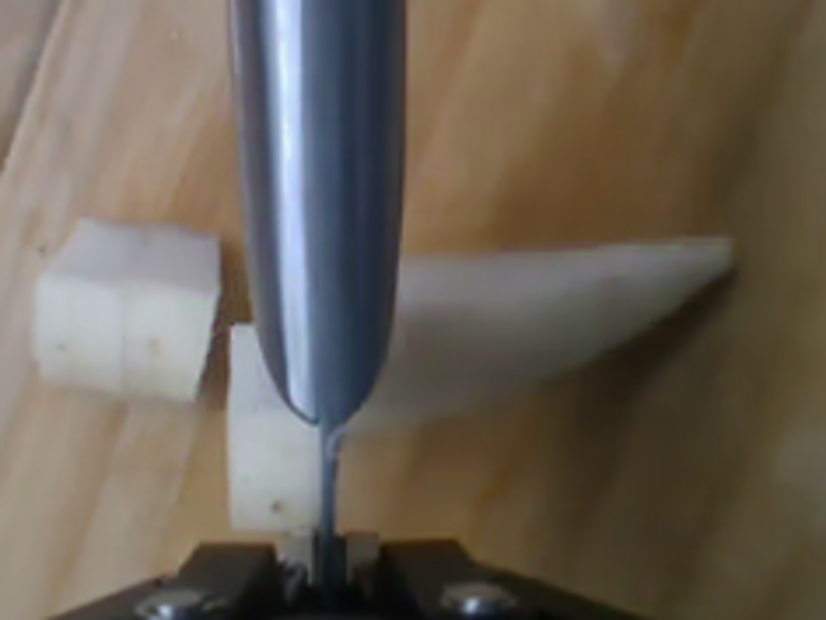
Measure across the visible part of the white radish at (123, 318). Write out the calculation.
Real span ≈ 3.2 cm
Opposite edges: (113, 394), (136, 231)
Apparent span = √((136 - 113)² + (394 - 231)²) = 165 px
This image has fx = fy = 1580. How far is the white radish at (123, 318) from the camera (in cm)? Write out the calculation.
Depth = focal length × real span / apparent span = 1580 × 3.2 / 165 = 30.6 cm
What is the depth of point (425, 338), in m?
0.31
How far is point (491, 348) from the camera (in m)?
0.31
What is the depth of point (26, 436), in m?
0.33
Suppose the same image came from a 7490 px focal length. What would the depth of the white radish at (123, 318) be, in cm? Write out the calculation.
Depth = focal length × real span / apparent span = 7490 × 3.2 / 165 = 145.3 cm
